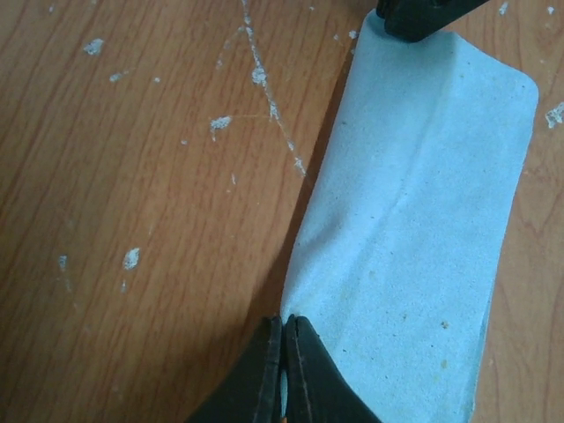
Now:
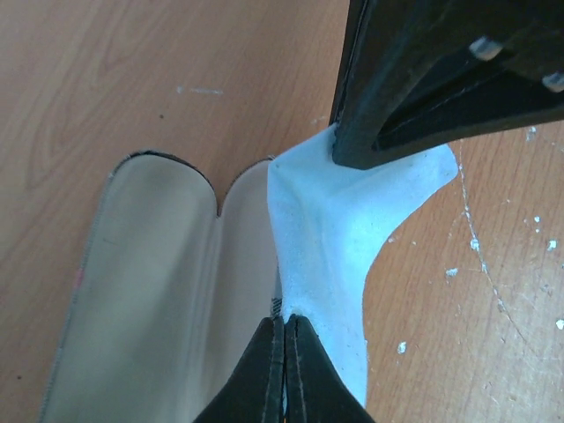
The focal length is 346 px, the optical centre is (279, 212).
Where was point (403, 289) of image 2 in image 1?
[135, 158]
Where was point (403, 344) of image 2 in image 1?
[134, 252]
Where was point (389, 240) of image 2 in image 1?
[113, 78]
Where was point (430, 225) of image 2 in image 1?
[185, 49]
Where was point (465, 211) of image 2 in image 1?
[245, 26]
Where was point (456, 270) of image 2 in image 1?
[228, 118]
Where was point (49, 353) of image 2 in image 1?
out of view
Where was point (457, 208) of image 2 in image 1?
[232, 20]
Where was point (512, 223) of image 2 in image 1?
[317, 41]
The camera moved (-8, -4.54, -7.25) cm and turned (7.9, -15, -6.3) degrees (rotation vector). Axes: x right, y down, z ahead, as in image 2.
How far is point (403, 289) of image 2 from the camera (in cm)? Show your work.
Same point in image 1: (135, 158)
Lens distortion: small
Corrected for the turn = (135, 158) rotated by (-7.9, 15, 6.3) degrees = (238, 199)
Shift in x = 238 - 403 = -165 px
Pixels from centre = 238 - 279 = -41 px
Depth = (focal length * move right - pixels from centre * move ahead) / shift = (346 * (-8) - (-41) * (-7.25)) / (-165) = (-2768 - 297.25) / (-165) = -3065.25 / (-165) = 18.6 cm
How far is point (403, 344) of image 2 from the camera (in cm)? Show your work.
Same point in image 1: (134, 252)
Lens distortion: small
Corrected for the turn = (134, 252) rotated by (-7.9, 15, 6.3) degrees = (224, 286)
Shift in x = 224 - 403 = -179 px
Pixels from centre = 224 - 279 = -55 px
Depth = (focal length * move right - pixels from centre * move ahead) / shift = (346 * (-8) - (-55) * (-7.25)) / (-179) = (-2768 - 398.75) / (-179) = -3166.75 / (-179) = 17.7 cm
